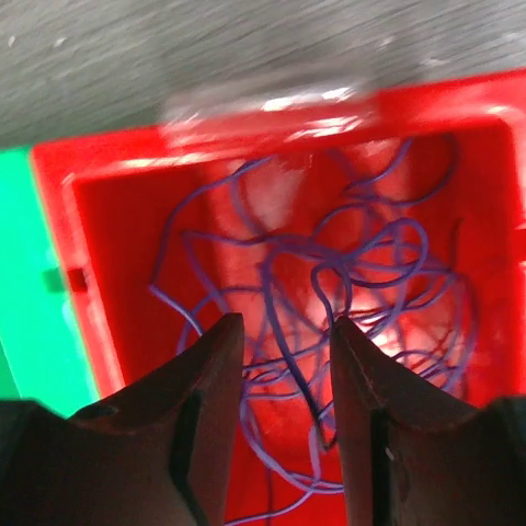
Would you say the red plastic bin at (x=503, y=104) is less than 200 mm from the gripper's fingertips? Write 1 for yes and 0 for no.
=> 1
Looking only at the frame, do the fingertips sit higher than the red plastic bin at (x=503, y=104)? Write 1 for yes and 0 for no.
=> 0
